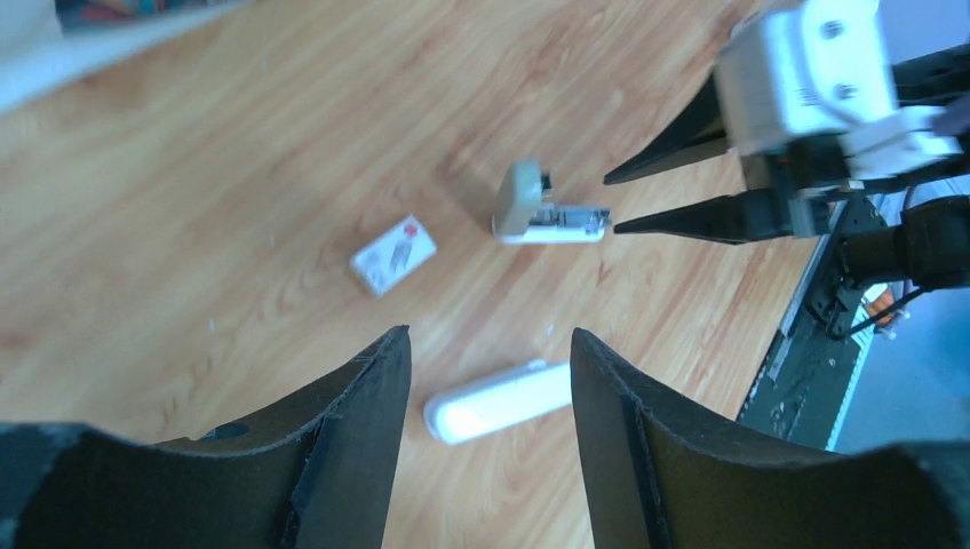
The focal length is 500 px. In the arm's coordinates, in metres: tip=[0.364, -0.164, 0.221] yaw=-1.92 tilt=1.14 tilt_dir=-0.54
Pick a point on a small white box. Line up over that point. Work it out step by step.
Small white box: pixel (395, 254)
Where the gripper would land: (372, 363)
Gap right in the image ≈ 0.008 m
Gap up in the image ≈ 0.074 m
Image right, in the arm's axes = (cos(yaw), sin(yaw)) = (cos(-1.92), sin(-1.92)) = (-0.342, -0.940)
Image up, in the arm's axes = (-sin(yaw), cos(yaw)) = (0.940, -0.342)
Move = gap right × image right + gap up × image up = 0.008 × (-0.342, -0.940) + 0.074 × (0.940, -0.342) = (0.067, -0.033) m
Goal = tip + move = (0.364, -0.164) + (0.067, -0.033) = (0.431, -0.197) m
Distance to move = √(0.067² + (-0.033)²) = 0.075 m
Already lined up (within 0.02 m)? 0.075 ≥ 0.02, so no
